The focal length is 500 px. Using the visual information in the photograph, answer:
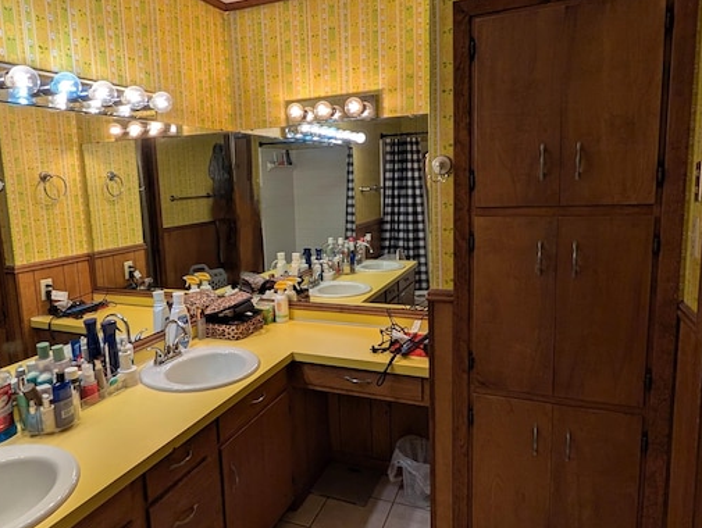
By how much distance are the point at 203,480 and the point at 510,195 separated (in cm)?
141

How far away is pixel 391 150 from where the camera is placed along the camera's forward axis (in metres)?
2.55

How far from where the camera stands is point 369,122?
8.61 ft

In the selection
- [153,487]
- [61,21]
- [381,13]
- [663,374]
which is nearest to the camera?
[153,487]

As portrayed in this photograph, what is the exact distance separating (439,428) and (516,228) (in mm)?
824

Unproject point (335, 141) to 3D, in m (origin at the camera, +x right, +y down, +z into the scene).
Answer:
(-0.09, -0.65, 2.67)

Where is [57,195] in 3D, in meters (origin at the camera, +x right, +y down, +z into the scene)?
(-1.19, -0.28, 1.96)

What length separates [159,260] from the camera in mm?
2537

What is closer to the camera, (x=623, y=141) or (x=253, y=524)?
(x=623, y=141)

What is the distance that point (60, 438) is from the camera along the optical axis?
1.46 meters

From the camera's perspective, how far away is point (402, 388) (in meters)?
2.05

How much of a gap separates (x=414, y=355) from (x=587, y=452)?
0.68m

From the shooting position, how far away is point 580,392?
5.88 feet

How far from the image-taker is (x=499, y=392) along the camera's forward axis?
189cm

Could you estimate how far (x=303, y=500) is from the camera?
2459 millimetres

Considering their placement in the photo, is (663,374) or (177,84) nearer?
(663,374)

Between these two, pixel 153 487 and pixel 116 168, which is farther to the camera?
pixel 116 168

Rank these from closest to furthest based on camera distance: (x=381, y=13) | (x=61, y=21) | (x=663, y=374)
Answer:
(x=663, y=374) → (x=61, y=21) → (x=381, y=13)

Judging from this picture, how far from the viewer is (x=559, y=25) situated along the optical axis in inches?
63.7

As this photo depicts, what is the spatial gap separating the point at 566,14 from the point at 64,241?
203 centimetres

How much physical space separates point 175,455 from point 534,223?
4.52 ft

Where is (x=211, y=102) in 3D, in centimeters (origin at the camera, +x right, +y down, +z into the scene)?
(-81, -94, 289)

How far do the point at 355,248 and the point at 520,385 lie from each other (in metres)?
1.15
